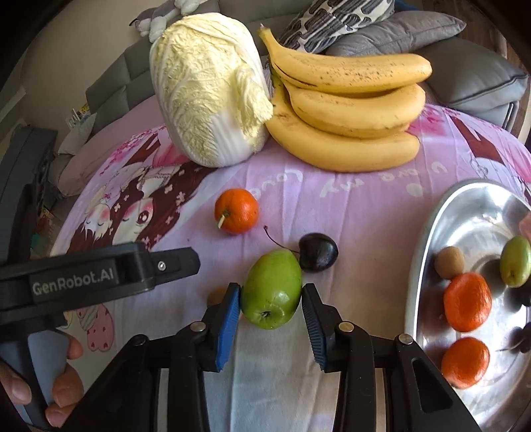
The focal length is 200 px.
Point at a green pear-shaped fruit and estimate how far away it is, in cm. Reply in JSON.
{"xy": [269, 297], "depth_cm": 10.4}
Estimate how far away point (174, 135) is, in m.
0.179
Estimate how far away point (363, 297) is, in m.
0.122
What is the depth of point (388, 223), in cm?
14.2
